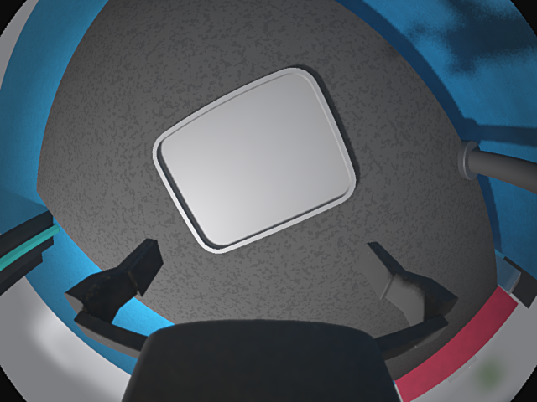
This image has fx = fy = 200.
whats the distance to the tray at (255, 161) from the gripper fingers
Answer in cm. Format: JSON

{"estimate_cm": 21.1}

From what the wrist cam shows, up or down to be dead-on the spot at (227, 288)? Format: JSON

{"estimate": "down"}

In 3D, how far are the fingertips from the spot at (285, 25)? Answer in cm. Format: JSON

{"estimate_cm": 33.0}

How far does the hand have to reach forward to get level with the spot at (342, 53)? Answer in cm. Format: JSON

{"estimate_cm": 21.9}

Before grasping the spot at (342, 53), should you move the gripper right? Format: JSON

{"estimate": true}

